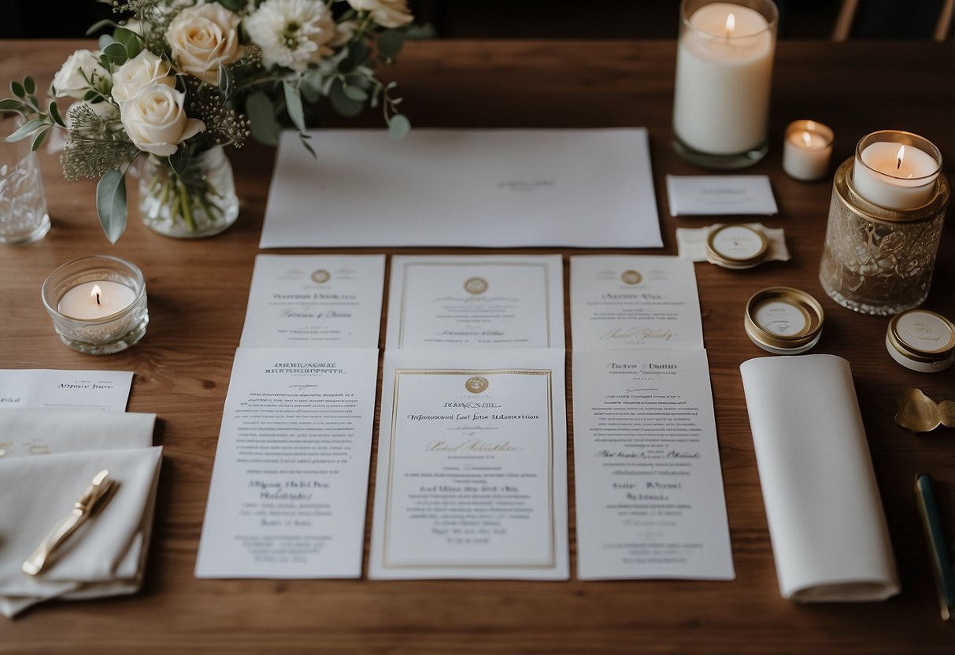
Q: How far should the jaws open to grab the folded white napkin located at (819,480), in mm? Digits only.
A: 71
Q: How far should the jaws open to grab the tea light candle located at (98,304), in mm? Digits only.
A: 80
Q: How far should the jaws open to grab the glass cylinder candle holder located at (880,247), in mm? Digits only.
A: 80
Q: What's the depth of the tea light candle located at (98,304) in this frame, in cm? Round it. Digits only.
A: 100
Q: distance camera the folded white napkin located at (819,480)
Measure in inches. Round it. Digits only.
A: 35
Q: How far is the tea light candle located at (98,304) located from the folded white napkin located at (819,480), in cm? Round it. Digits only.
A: 51
